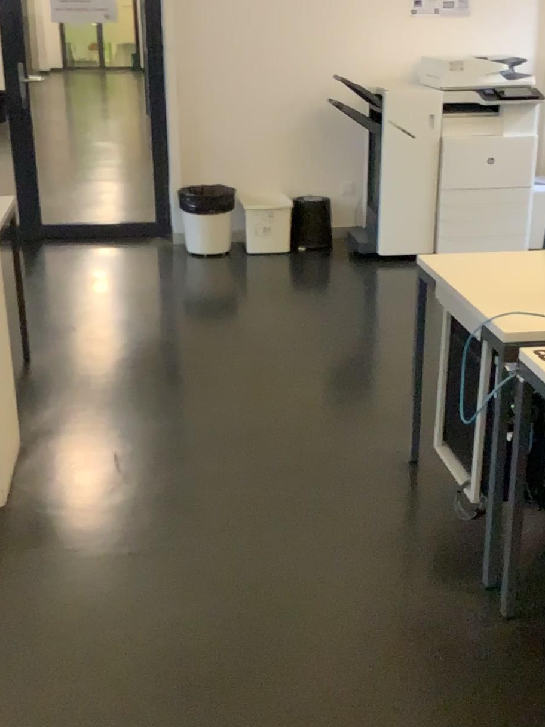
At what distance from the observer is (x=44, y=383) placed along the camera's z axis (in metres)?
3.97

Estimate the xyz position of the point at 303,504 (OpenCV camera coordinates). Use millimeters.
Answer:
(100, 443, 3029)

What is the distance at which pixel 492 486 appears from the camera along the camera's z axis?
8.08 ft

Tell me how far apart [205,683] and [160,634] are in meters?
0.22

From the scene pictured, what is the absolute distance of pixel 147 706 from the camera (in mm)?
2163

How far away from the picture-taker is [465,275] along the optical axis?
110 inches

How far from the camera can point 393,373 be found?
4138mm

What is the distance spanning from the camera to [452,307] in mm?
2631

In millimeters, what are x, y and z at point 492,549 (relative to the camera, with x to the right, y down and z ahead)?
(566, 477, 2466)

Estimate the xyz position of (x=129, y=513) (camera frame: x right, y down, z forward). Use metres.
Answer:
(-0.44, 0.46, 2.98)

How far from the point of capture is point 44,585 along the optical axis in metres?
2.62

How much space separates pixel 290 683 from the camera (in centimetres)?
223

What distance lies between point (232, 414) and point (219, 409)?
0.07 metres

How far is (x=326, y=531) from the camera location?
2.88 meters
